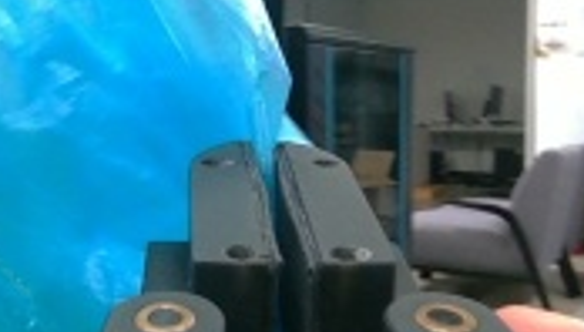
Q1. camera to the point at column 565, row 139 distance pls
[m]
A1. The point at column 565, row 139 is at a depth of 5.15 m.

Q2. the depth at the office chair? [m]
A2. The depth of the office chair is 3.47 m.

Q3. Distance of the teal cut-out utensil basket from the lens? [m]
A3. I can't find the teal cut-out utensil basket in this picture.

Q4. Please estimate how far the point at column 411, row 202 lies from the point at column 558, row 249. [m]
A4. A straight line from the point at column 411, row 202 to the point at column 558, row 249 would be 1.78 m long.

